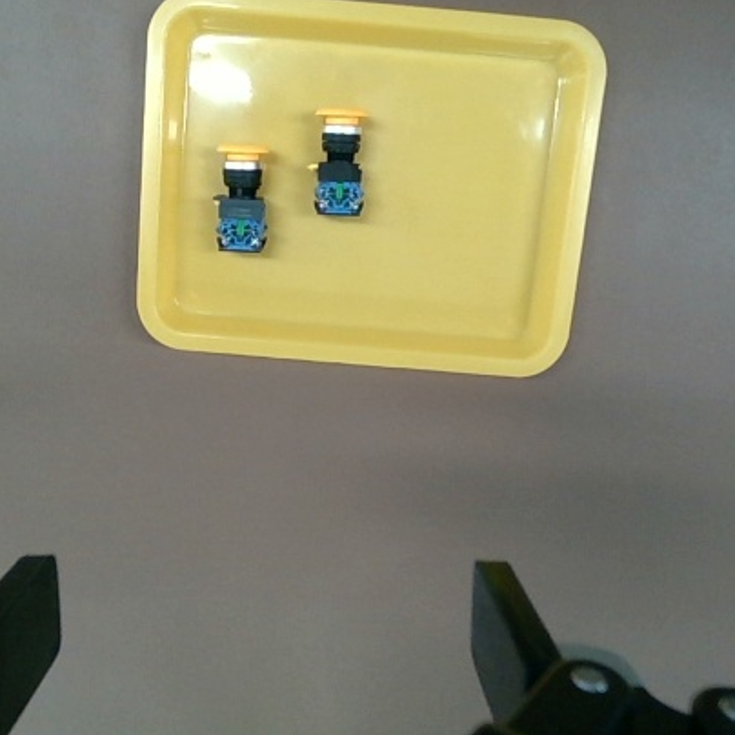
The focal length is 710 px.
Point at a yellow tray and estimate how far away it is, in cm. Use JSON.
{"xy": [453, 271], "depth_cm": 56.2}
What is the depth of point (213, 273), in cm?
56.4
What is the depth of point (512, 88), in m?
0.537
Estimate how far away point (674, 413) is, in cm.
57.9
